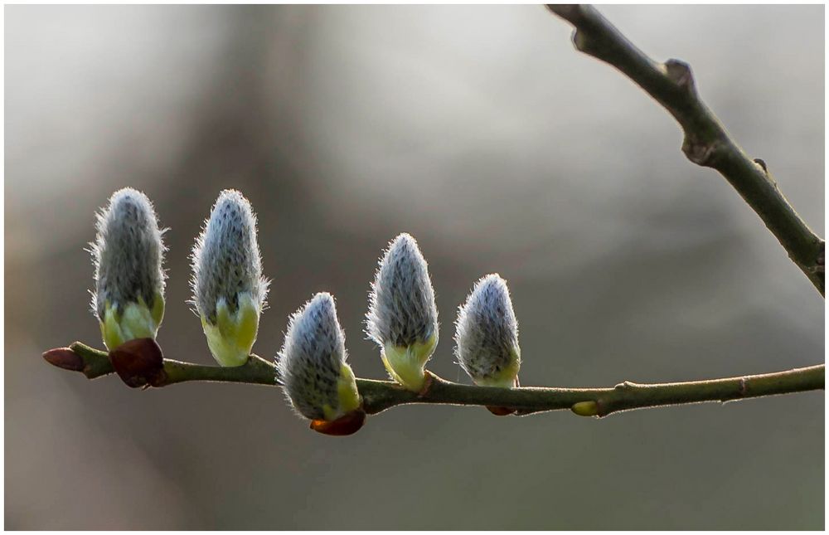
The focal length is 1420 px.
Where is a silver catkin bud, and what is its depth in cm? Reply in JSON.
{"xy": [128, 254], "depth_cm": 19.3}
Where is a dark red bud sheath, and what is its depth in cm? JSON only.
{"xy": [341, 424], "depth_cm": 19.3}
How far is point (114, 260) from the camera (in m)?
0.193
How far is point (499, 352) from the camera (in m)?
0.202
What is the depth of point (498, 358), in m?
0.202
